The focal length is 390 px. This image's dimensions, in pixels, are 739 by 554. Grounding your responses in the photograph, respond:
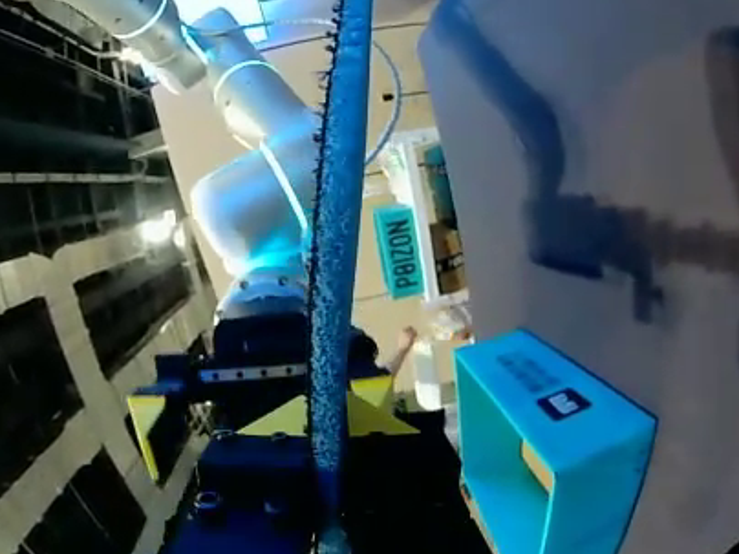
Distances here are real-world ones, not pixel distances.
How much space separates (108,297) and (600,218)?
6153 millimetres

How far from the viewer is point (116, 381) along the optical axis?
15.423 feet

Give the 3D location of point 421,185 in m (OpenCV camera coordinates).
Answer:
(0.254, -0.432, 1.803)

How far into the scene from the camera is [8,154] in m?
3.002

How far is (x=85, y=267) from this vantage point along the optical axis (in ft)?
14.473

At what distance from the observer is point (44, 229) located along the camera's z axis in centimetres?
371.7

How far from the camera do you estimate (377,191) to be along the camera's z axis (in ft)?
6.745

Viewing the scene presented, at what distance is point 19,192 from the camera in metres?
3.277

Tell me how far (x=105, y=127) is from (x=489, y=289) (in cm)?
636.6

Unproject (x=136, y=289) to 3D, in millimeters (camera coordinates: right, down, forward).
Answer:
(-3779, 271, 5494)

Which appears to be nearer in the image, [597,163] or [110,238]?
[597,163]

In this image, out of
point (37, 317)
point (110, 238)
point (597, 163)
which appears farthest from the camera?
point (110, 238)

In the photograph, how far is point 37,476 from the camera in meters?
2.782

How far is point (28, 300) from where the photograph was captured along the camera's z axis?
3.375 m

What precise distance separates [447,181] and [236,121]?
1.603 metres

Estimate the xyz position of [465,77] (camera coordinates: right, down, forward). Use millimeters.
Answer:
(189, -368, 643)

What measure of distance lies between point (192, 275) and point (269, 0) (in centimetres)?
591.8

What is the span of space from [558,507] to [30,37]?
6.624m

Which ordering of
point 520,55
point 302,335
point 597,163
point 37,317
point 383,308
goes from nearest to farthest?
point 302,335 < point 597,163 < point 520,55 < point 383,308 < point 37,317

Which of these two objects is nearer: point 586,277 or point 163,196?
point 586,277

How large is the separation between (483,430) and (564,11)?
27.46 inches

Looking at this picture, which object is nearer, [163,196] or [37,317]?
[37,317]

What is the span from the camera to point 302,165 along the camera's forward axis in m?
0.361
